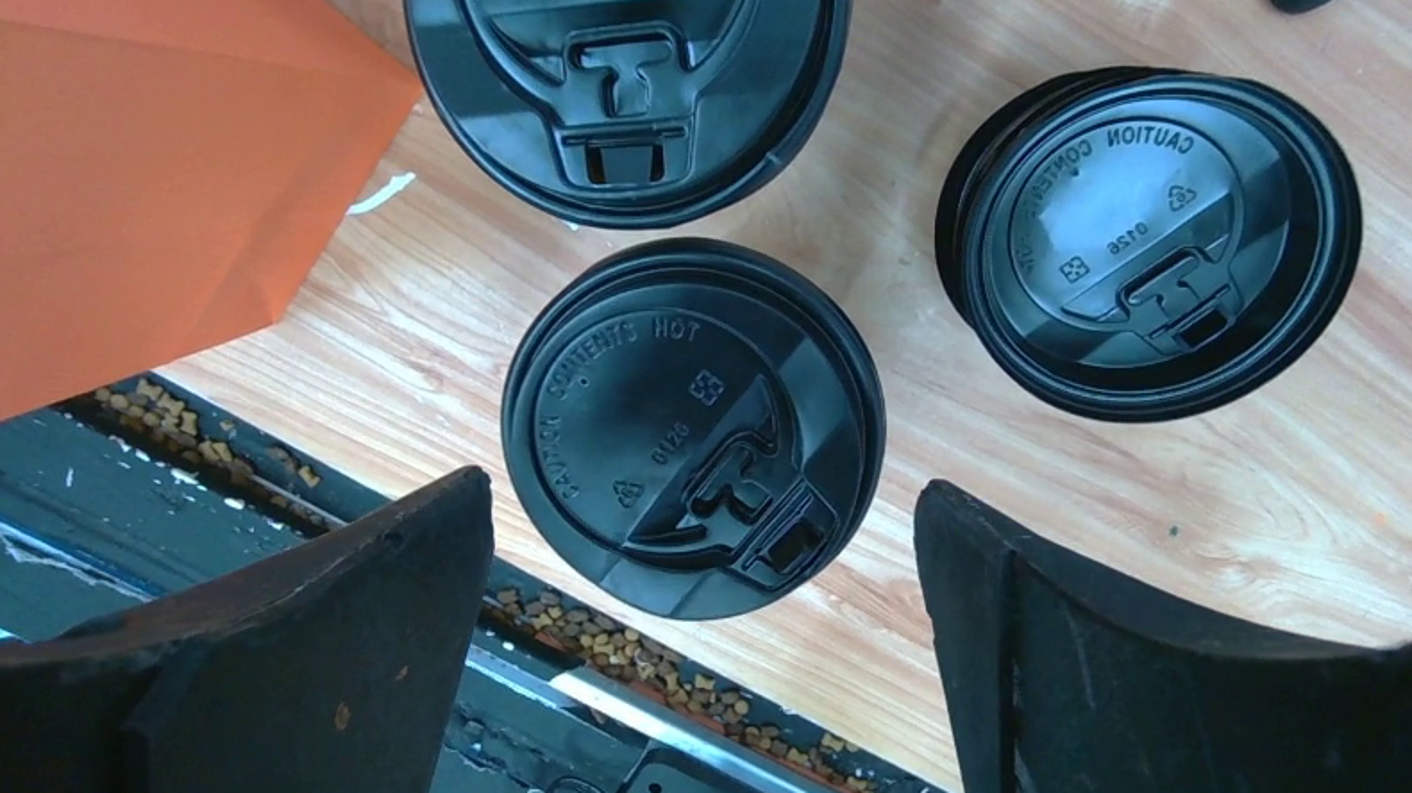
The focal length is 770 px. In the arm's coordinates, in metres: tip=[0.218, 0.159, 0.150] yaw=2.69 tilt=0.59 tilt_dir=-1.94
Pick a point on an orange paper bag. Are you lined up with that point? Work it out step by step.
Orange paper bag: pixel (195, 102)
Spot straight below the gripper: (711, 449)
Gap right in the image: about -0.116 m
Gap up in the image: about 0.076 m
Image right, in the arm's axes = (cos(yaw), sin(yaw)) = (cos(2.69), sin(2.69)) = (-0.900, 0.436)
Image up, in the arm's axes = (-sin(yaw), cos(yaw)) = (-0.436, -0.900)
Move = gap right * image right + gap up * image up = -0.116 * (-0.900, 0.436) + 0.076 * (-0.436, -0.900) = (0.071, -0.119) m
Target = tip + move = (0.218, 0.159) + (0.071, -0.119) = (0.289, 0.040) m
Length of the move = sqrt(0.071^2 + (-0.119)^2) = 0.139 m
Lined up (within 0.02 m)? 0.139 >= 0.02, so no
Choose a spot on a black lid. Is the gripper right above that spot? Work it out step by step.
Black lid: pixel (631, 84)
Spot straight below the gripper: (711, 449)
Gap right in the image: about -0.013 m
Gap up in the image: about 0.076 m
Image right, in the arm's axes = (cos(yaw), sin(yaw)) = (cos(2.69), sin(2.69)) = (-0.900, 0.436)
Image up, in the arm's axes = (-sin(yaw), cos(yaw)) = (-0.436, -0.900)
Move = gap right * image right + gap up * image up = -0.013 * (-0.900, 0.436) + 0.076 * (-0.436, -0.900) = (-0.021, -0.074) m
Target = tip + move = (0.218, 0.159) + (-0.021, -0.074) = (0.197, 0.085) m
Length of the move = sqrt((-0.021)^2 + (-0.074)^2) = 0.077 m
Lined up (within 0.02 m)? 0.077 >= 0.02, so no
